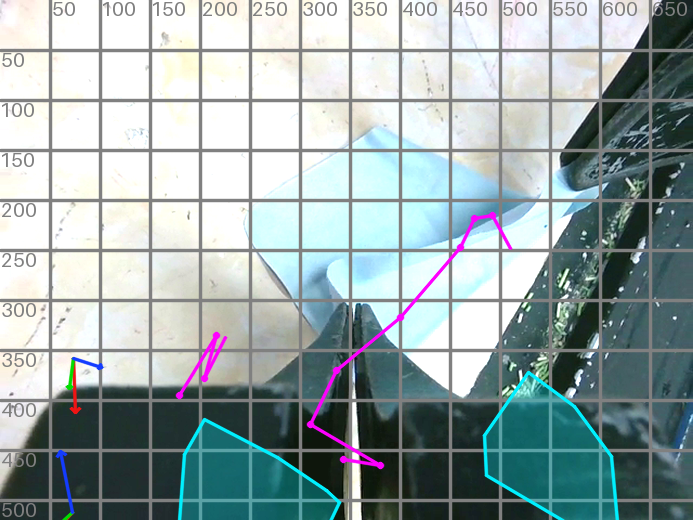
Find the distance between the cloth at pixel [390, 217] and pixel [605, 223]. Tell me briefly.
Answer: Roughly 0.146 m.
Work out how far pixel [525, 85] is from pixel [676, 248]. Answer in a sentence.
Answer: I get 0.124 m.
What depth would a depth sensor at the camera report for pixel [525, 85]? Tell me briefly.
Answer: 0.222 m or so.
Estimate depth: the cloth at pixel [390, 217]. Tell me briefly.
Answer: Roughly 0.181 m.
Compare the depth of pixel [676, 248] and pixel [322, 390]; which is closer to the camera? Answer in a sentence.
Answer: Pixel [322, 390] is nearer.
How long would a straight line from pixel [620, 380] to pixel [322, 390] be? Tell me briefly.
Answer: ~0.187 m
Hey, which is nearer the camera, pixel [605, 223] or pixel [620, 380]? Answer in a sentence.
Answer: The closer one is pixel [620, 380].
